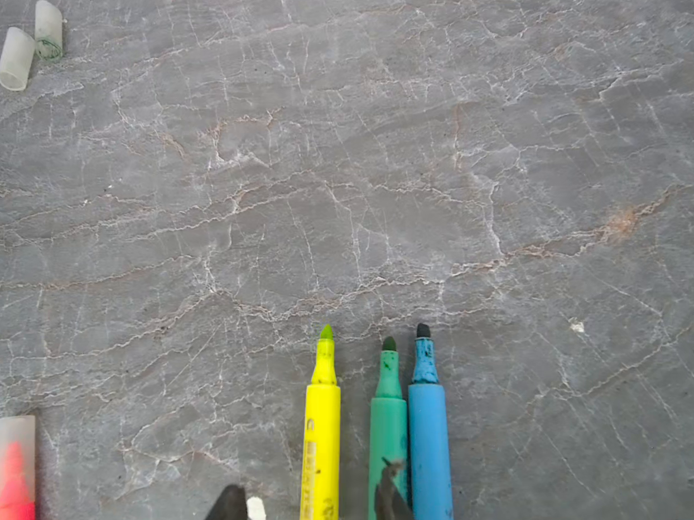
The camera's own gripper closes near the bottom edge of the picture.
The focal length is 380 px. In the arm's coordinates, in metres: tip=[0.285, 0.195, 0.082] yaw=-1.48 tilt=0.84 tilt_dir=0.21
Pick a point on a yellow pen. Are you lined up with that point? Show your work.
Yellow pen: pixel (322, 492)
Going straight down, the gripper lands at: (320, 485)
Error right in the picture: about 0.001 m
Error up in the picture: about -0.002 m
Picture right, in the arm's axes = (cos(yaw), sin(yaw)) = (cos(-1.48), sin(-1.48)) = (0.091, -0.996)
Picture up, in the arm's axes = (-sin(yaw), cos(yaw)) = (0.996, 0.091)
Move = error right * picture right + error up * picture up = 0.001 * (0.091, -0.996) + (-0.002) * (0.996, 0.091) = (-0.002, -0.001) m
New position = tip + move = (0.285, 0.195) + (-0.002, -0.001) = (0.283, 0.194) m
Distance to move = sqrt((-0.002)^2 + (-0.001)^2) = 0.002 m
Lined up (within 0.02 m)? 0.002 < 0.02, so yes
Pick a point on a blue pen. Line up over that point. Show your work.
Blue pen: pixel (428, 463)
Going straight down, the gripper lands at: (320, 485)
Error right in the picture: about 0.042 m
Error up in the picture: about 0.007 m
Picture right, in the arm's axes = (cos(yaw), sin(yaw)) = (cos(-1.48), sin(-1.48)) = (0.091, -0.996)
Picture up, in the arm's axes = (-sin(yaw), cos(yaw)) = (0.996, 0.091)
Move = error right * picture right + error up * picture up = 0.042 * (0.091, -0.996) + 0.007 * (0.996, 0.091) = (0.011, -0.041) m
New position = tip + move = (0.285, 0.195) + (0.011, -0.041) = (0.296, 0.154) m
Distance to move = sqrt(0.011^2 + (-0.041)^2) = 0.042 m
Lined up before moving (within 0.02 m)? 0.042 >= 0.02, so no
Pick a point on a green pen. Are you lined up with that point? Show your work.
Green pen: pixel (386, 422)
Going straight down, the gripper lands at: (320, 485)
Error right in the picture: about 0.027 m
Error up in the picture: about 0.022 m
Picture right, in the arm's axes = (cos(yaw), sin(yaw)) = (cos(-1.48), sin(-1.48)) = (0.091, -0.996)
Picture up, in the arm's axes = (-sin(yaw), cos(yaw)) = (0.996, 0.091)
Move = error right * picture right + error up * picture up = 0.027 * (0.091, -0.996) + 0.022 * (0.996, 0.091) = (0.024, -0.025) m
New position = tip + move = (0.285, 0.195) + (0.024, -0.025) = (0.309, 0.170) m
Distance to move = sqrt(0.024^2 + (-0.025)^2) = 0.035 m
Lined up (within 0.02 m)? 0.035 >= 0.02, so no
